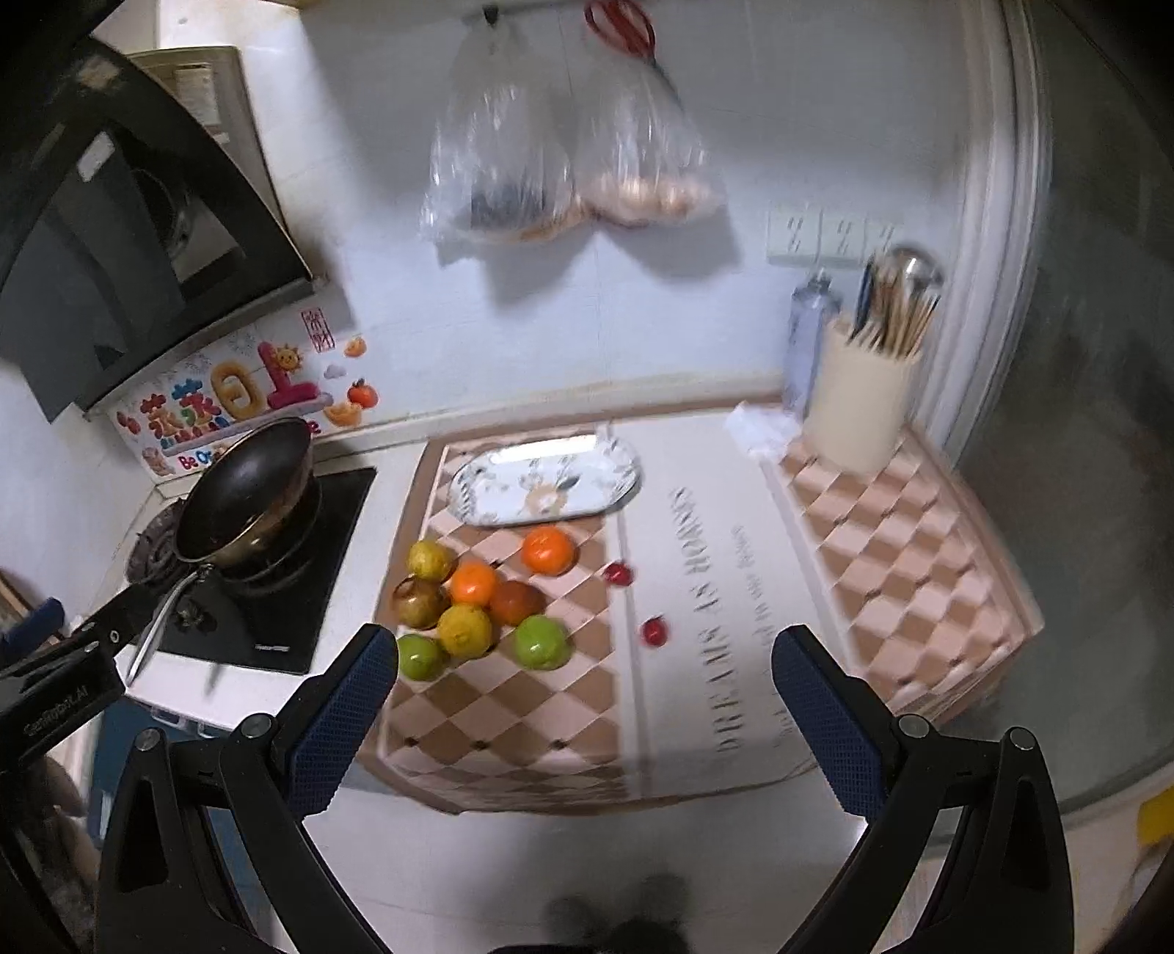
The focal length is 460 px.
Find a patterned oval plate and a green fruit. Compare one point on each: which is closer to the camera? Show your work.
Patterned oval plate: at (564, 478), depth: about 66.9 cm
Green fruit: at (540, 641), depth: about 46.0 cm
Comparison: 46.0 < 66.9
Closer: green fruit
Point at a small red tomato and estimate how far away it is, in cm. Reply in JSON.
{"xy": [654, 630], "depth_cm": 47.6}
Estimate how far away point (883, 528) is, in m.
0.527
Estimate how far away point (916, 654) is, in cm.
39.5
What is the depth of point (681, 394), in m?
0.764
